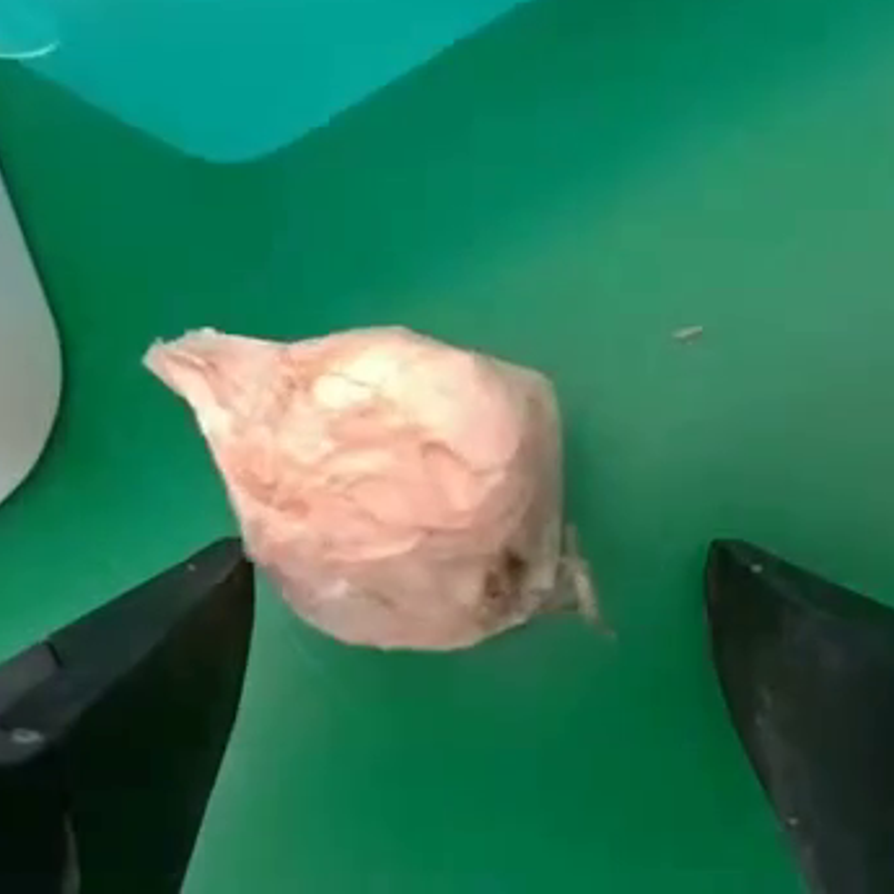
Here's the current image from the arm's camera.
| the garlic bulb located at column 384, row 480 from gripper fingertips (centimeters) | 2.2 |
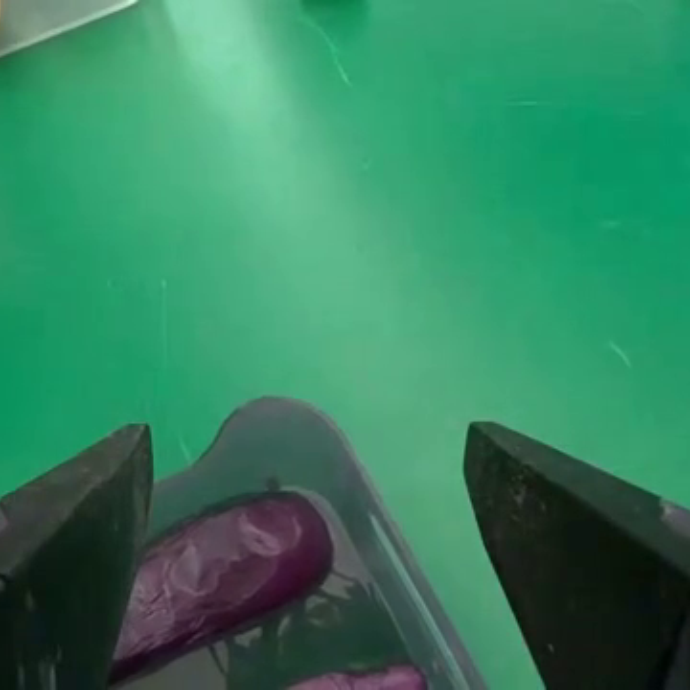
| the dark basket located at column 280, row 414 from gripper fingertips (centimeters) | 8.1 |
